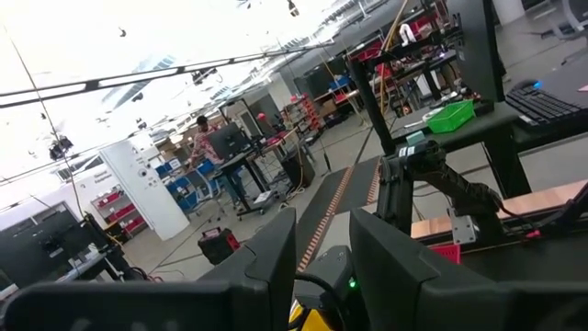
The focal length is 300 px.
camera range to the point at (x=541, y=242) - 63.0 cm.
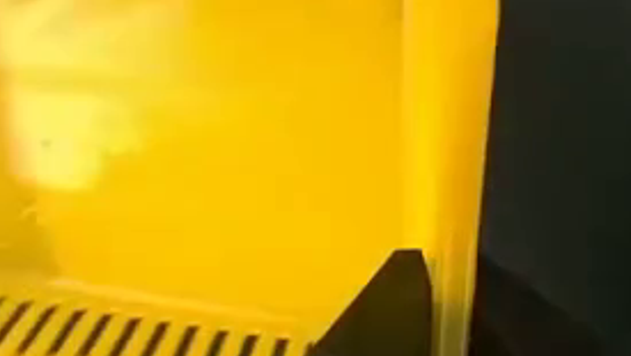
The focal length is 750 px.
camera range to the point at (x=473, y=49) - 7.1 cm.
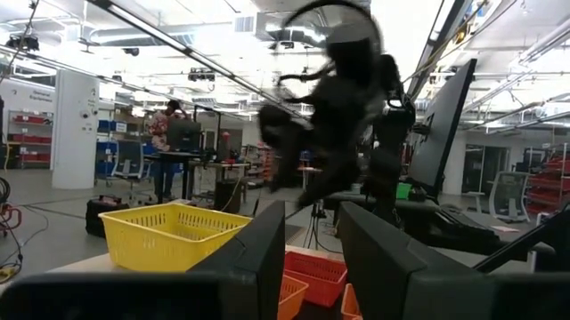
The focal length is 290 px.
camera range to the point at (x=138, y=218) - 37.1 cm.
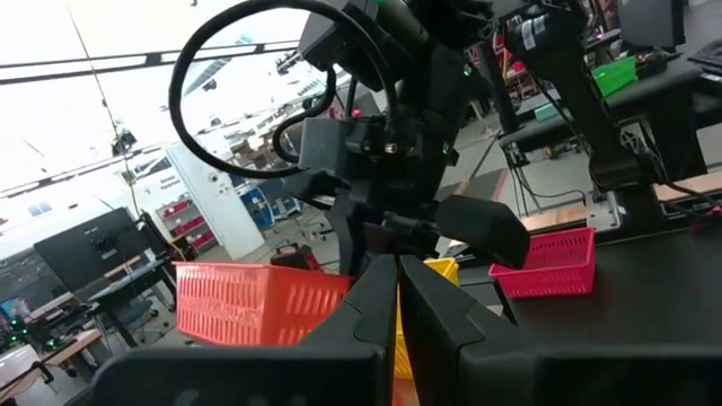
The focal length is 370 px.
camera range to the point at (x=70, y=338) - 282.3 cm.
